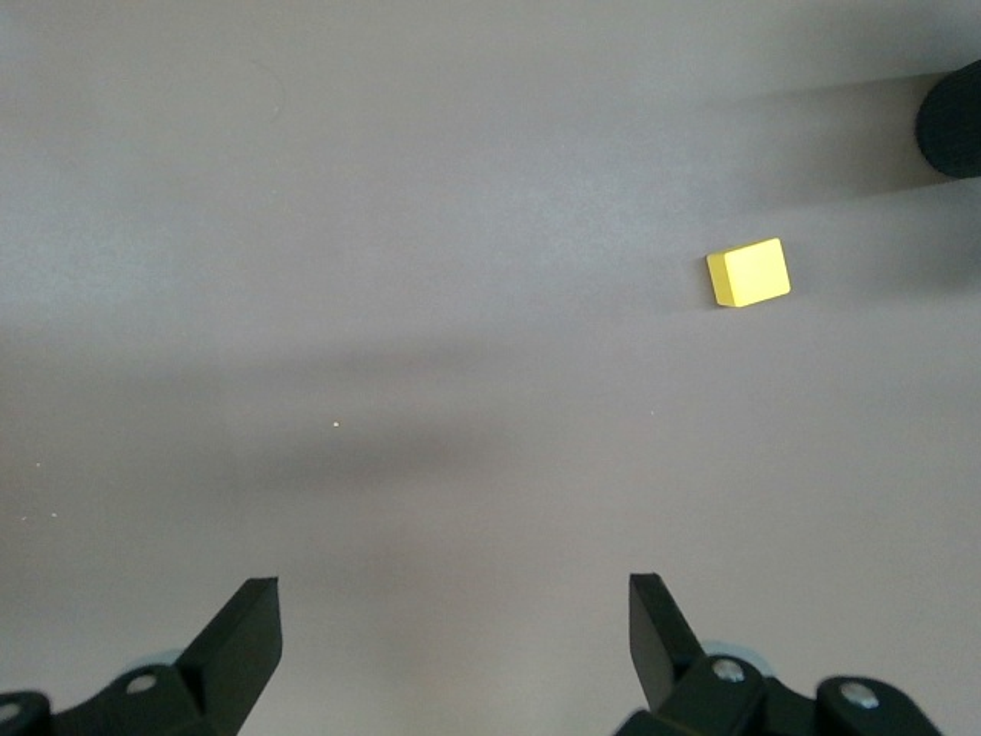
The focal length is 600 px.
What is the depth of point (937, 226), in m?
0.549
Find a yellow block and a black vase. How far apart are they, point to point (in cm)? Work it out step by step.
Yellow block: pixel (751, 272), depth ≈ 51.4 cm
Black vase: pixel (948, 121), depth ≈ 50.0 cm
Gap in the image plane ≈ 20.5 cm
Depth gap = 51.4 - 50.0 = 1.4 cm
Straight-line distance = √(gap in the image plane² + depth gap²) = √(20.5² + 1.4²) = 20.5 cm
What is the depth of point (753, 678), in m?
0.103
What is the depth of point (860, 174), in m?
0.544
